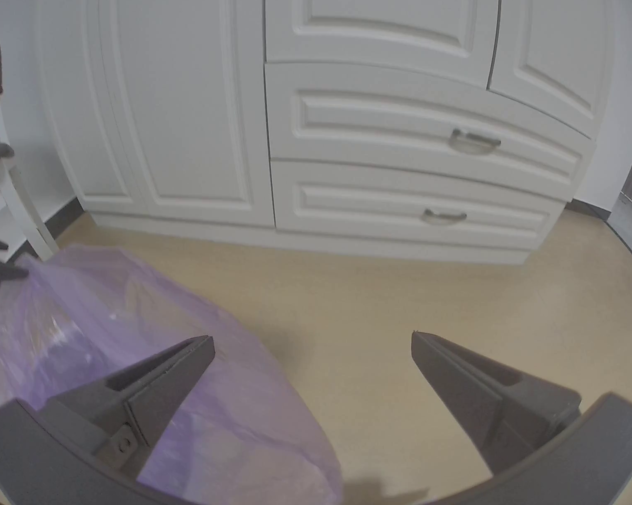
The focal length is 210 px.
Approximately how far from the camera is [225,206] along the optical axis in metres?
0.498

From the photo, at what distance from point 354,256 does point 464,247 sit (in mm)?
310

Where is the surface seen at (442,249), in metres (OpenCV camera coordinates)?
(0.346, -0.003, 0.539)

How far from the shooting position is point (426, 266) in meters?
0.562

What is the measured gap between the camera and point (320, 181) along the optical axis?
43.0cm

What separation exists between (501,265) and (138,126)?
3.536ft

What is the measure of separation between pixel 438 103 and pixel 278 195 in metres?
0.367

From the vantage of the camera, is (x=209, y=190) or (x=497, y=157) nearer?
(x=497, y=157)

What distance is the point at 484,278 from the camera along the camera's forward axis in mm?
529

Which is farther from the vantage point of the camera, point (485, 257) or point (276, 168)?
point (485, 257)

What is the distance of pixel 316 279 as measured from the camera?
0.524m

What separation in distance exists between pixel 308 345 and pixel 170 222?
0.524 m

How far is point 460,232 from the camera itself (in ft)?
1.596

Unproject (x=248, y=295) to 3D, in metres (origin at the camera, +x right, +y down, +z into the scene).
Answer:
(-0.154, 0.101, 0.480)

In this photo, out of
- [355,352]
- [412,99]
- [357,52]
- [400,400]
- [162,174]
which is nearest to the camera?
[357,52]

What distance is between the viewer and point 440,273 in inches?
21.50

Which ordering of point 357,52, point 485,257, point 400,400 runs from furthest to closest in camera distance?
point 485,257
point 400,400
point 357,52

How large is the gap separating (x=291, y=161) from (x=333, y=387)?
16.91 inches

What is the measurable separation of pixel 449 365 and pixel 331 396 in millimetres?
342

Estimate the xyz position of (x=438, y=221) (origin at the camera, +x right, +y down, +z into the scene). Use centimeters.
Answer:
(29.1, -7.0, 47.0)

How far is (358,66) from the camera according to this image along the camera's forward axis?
0.268 metres

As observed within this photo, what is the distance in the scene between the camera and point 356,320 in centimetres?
44.9
